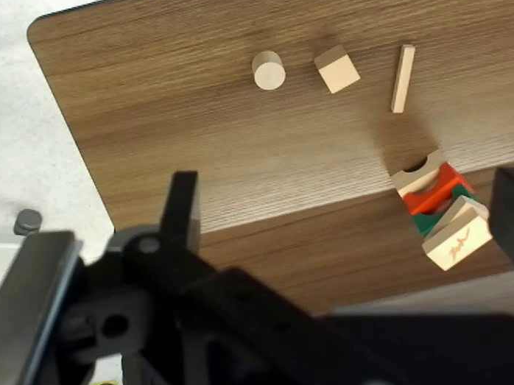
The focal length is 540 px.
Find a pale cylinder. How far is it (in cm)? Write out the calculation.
Position in the image: (266, 62)
Edge pixels: (262, 52), (274, 89)
Apparent size = sqrt((274 - 262)^2 + (89 - 52)^2) = 39 px
Actual size: about 3.7 cm
Distance = focal length * actual size / apparent size = 540 * 3.7 / 39 = 51.2 cm
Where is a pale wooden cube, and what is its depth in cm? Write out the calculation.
Position in the image: (335, 67)
Edge pixels: (327, 52), (346, 86)
Apparent size = sqrt((346 - 327)^2 + (86 - 52)^2) = 39 px
Actual size: about 3.8 cm
Distance = focal length * actual size / apparent size = 540 * 3.8 / 39 = 52.6 cm
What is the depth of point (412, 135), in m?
0.578
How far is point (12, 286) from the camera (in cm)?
9.6
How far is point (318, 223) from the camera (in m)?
0.633
